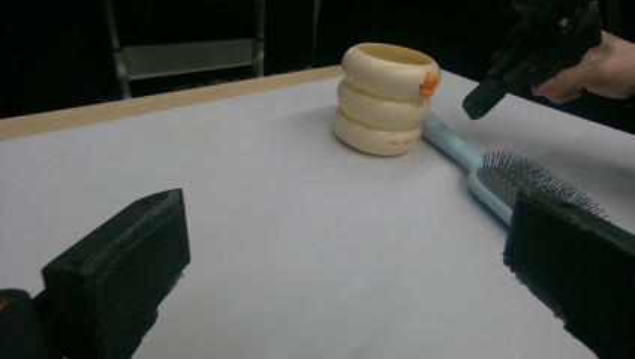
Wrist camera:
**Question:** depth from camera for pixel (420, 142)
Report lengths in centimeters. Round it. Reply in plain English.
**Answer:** Maybe 40 centimeters.

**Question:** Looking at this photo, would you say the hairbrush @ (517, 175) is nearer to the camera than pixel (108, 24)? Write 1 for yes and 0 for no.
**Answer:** 1

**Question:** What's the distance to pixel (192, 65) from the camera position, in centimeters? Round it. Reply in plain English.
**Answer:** Close to 164 centimeters.

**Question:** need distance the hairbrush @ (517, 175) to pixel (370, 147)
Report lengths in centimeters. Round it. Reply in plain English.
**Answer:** Approximately 14 centimeters.

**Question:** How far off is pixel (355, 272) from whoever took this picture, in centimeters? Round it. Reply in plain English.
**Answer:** 22 centimeters, roughly.

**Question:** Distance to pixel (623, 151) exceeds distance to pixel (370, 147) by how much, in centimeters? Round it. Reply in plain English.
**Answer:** My estimate is 12 centimeters.

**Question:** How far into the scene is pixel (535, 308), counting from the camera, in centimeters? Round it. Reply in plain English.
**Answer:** Somewhere near 22 centimeters.

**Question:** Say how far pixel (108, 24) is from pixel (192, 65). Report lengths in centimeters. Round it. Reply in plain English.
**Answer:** About 40 centimeters apart.

